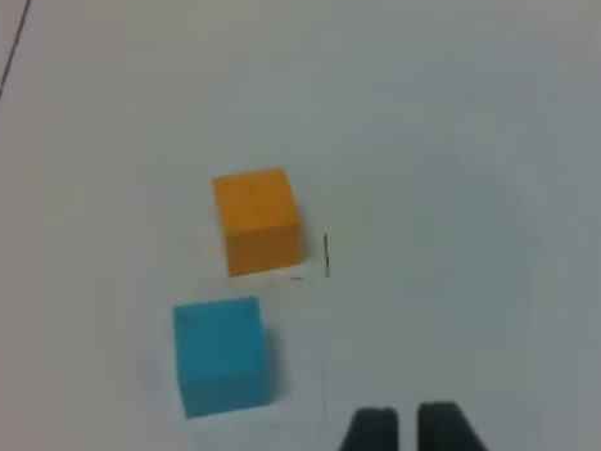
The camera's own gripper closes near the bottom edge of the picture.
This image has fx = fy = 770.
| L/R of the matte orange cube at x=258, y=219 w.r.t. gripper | Left |
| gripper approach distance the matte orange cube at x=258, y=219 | 28 cm |
